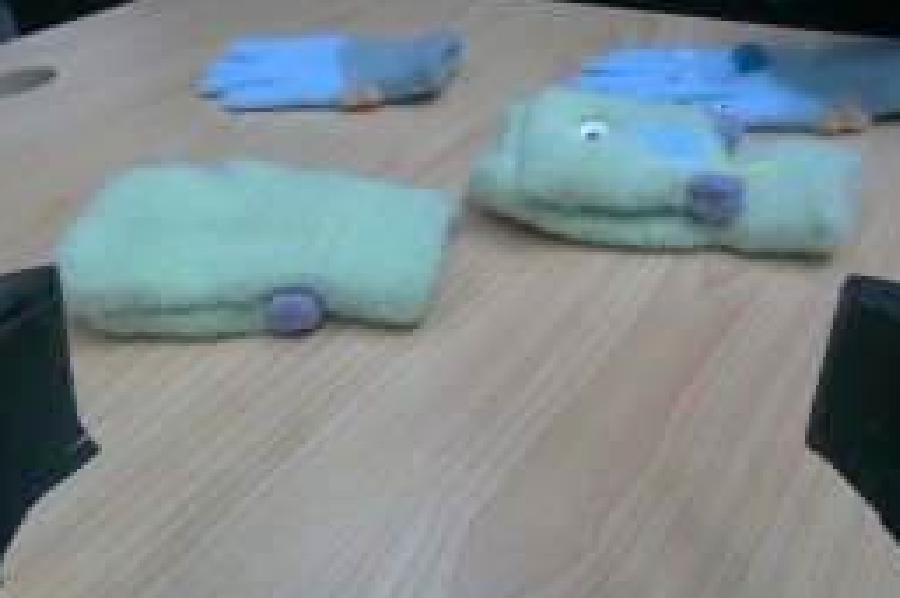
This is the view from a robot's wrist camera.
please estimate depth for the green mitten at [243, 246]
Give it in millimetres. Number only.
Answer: 214
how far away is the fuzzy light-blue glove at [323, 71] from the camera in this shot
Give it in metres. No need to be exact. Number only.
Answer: 0.37
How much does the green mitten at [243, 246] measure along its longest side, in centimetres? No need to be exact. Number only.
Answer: 11
